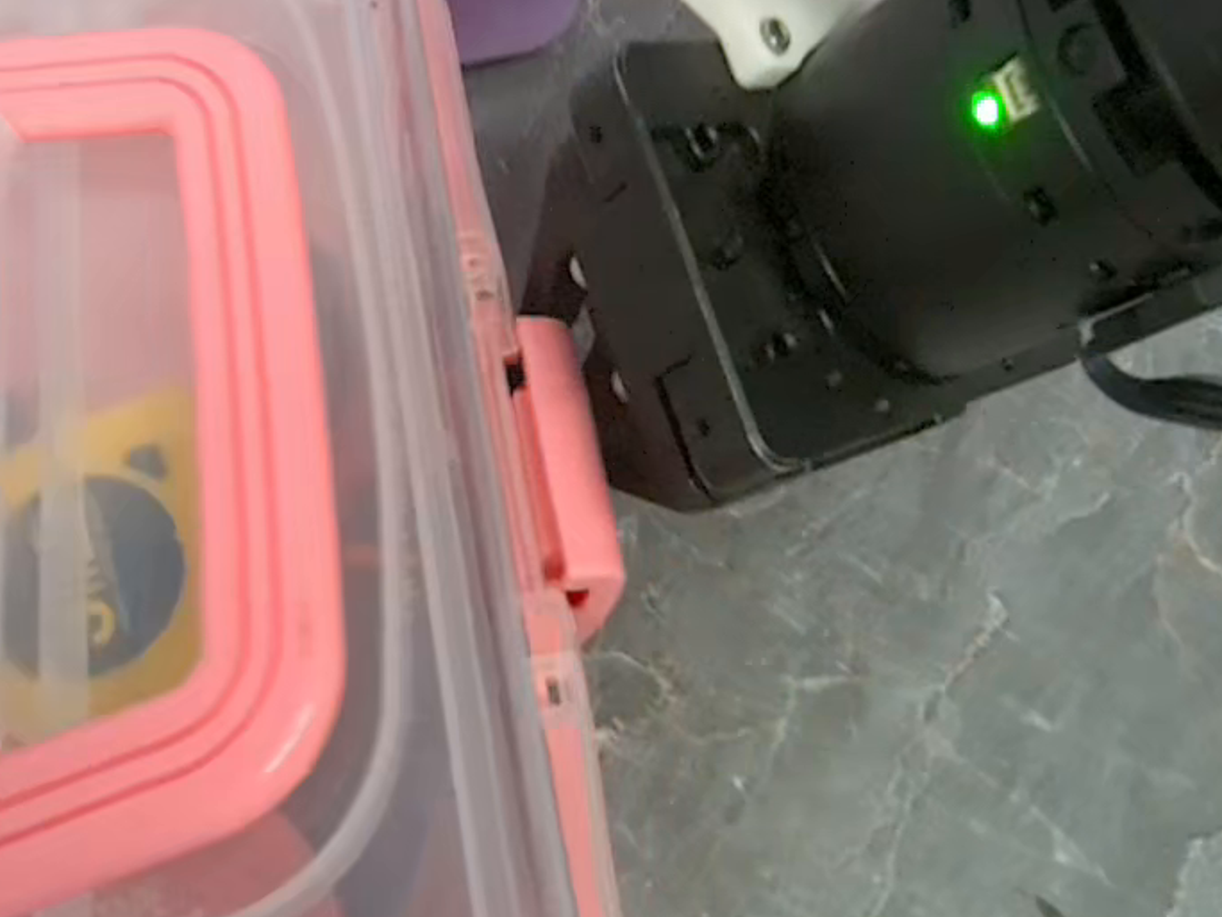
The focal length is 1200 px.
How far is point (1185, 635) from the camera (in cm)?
27.8
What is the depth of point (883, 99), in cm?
16.1
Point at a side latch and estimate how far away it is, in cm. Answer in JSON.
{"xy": [565, 478], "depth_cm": 18.7}
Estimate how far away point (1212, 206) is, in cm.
14.2
